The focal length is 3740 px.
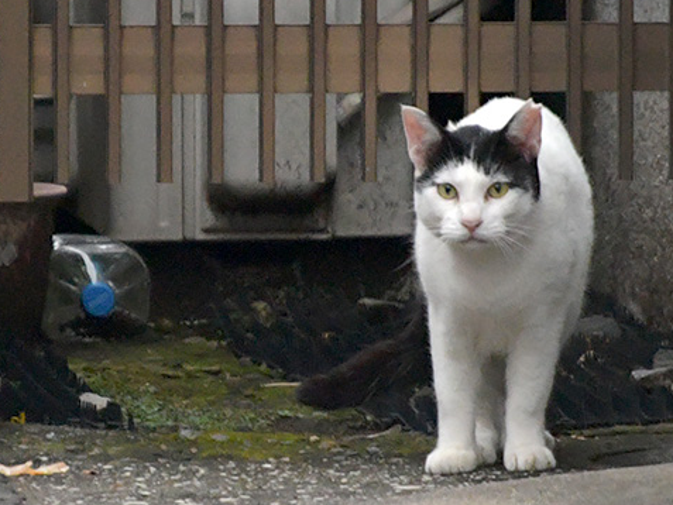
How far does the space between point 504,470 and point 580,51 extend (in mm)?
1323

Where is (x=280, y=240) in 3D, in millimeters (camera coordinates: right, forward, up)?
(-222, 14708, 47)

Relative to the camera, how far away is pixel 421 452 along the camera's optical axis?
31.5 feet

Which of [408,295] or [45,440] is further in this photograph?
[408,295]

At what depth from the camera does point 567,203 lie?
9393 millimetres

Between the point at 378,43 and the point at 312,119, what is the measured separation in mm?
263

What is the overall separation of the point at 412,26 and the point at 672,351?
2.62m

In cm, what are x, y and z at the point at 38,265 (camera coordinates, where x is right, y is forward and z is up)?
(-97, 1219, -4)

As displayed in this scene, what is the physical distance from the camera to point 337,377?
10.2m

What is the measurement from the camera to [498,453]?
31.0 feet

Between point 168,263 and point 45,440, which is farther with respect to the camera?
point 168,263

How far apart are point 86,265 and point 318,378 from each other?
125 inches

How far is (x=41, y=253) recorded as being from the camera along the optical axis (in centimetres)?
1219

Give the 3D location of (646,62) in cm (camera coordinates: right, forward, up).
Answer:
(82, 986, 50)

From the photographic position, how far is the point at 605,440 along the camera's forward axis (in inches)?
389

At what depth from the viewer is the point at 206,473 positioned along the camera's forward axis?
8.90 meters

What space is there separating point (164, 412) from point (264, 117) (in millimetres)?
1520

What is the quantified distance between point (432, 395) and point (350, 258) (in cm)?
435

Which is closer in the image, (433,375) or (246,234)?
(433,375)

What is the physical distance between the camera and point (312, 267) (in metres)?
14.9

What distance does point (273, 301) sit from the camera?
14400 millimetres
